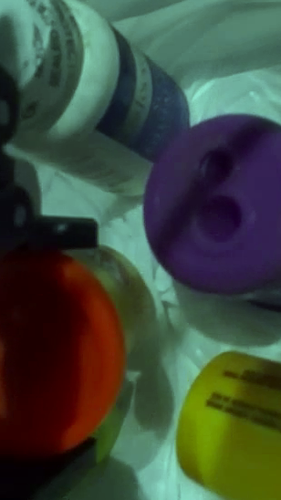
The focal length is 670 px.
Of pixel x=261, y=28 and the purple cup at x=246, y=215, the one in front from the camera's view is the purple cup at x=246, y=215.
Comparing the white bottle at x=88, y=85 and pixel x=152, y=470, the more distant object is pixel x=152, y=470.
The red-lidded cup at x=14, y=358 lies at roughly 155mm from the camera.
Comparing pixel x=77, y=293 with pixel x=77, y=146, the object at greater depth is pixel x=77, y=146.
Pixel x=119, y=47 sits 185mm from the camera.
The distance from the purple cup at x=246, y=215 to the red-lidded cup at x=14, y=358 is 63mm.
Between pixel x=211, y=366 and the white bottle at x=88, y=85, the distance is 82mm.
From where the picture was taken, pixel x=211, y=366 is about 180mm away.
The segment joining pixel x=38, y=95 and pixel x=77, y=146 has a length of 25mm.
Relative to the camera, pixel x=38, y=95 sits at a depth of 170mm.
